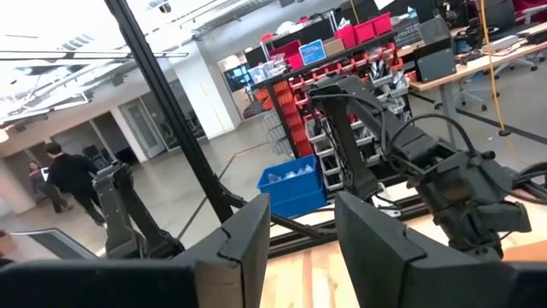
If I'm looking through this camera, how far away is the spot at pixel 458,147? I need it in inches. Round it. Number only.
99

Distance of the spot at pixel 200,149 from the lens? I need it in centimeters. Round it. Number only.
72

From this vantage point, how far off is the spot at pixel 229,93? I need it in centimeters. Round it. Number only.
569

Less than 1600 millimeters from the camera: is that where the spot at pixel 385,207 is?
Yes

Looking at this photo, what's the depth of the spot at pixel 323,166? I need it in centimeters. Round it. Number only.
249

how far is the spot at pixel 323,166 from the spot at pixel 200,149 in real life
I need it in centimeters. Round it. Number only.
189

